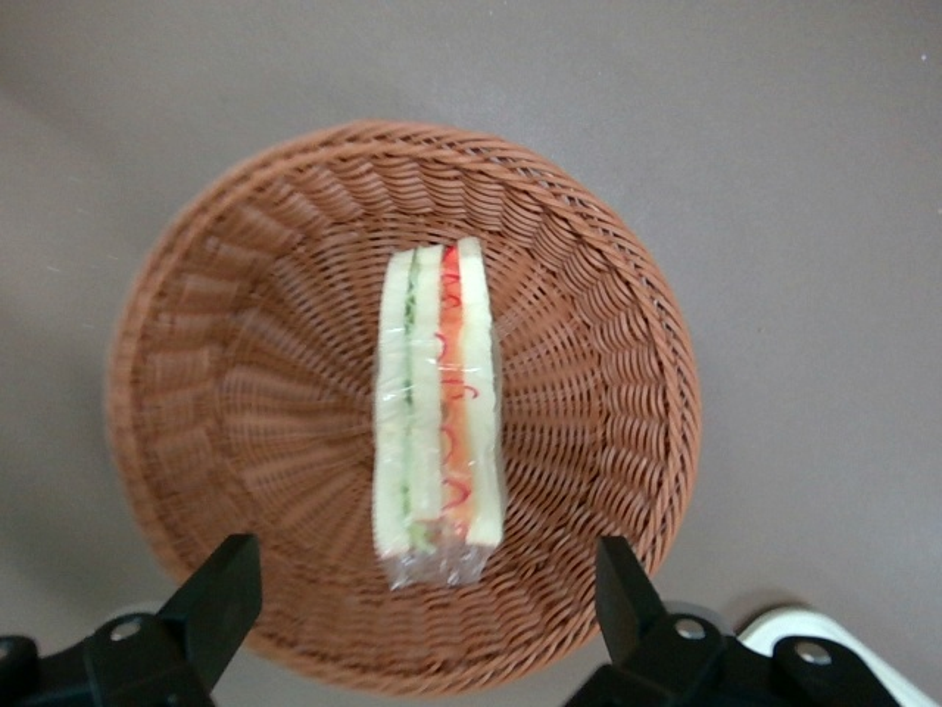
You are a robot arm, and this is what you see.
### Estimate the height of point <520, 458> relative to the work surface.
It's 1.9 cm up.

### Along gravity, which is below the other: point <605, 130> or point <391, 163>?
It's point <605, 130>.

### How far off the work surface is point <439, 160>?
Its height is 5.6 cm.

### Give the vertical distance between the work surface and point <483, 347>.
It's 8.4 cm up.

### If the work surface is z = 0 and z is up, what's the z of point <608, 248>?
It's 5.8 cm up.

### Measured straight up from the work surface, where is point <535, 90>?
Its height is 0.0 cm.

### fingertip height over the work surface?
The drop is 17.0 cm.

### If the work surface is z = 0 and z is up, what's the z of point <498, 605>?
It's 2.8 cm up.

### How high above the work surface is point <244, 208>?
It's 4.6 cm up.

